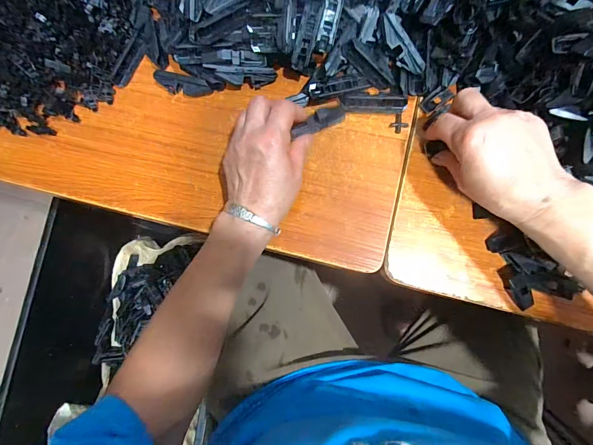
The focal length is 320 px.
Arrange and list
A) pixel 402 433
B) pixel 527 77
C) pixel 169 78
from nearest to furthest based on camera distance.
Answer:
pixel 402 433 → pixel 527 77 → pixel 169 78

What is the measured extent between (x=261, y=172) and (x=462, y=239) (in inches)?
8.90

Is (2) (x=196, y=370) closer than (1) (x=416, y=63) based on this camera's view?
Yes

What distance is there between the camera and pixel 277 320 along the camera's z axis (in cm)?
42.7

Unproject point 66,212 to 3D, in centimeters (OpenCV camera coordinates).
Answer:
(-51.7, -2.2, 72.2)

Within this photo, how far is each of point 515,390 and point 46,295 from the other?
2.813 ft

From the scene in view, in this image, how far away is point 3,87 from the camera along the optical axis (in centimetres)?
40.3

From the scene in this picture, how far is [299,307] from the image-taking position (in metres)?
0.450

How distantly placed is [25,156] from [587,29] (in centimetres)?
62.3

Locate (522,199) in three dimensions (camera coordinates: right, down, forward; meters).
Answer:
(0.181, -0.018, 0.258)

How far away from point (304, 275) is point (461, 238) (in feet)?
0.709

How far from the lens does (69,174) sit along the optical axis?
1.325ft

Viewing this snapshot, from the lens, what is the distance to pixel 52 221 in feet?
2.292

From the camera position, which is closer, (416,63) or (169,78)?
(416,63)

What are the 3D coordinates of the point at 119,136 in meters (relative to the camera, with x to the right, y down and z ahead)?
(-0.222, -0.108, 0.403)

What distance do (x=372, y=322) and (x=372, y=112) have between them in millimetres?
660

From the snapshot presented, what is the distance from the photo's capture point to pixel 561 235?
0.801 feet

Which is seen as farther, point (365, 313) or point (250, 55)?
point (365, 313)

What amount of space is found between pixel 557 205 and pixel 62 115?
21.17 inches

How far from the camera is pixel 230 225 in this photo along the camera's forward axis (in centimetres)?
30.3

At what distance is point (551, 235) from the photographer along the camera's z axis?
0.249m

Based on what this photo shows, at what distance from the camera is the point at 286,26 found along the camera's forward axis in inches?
13.84

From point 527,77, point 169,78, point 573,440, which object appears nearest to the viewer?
point 527,77
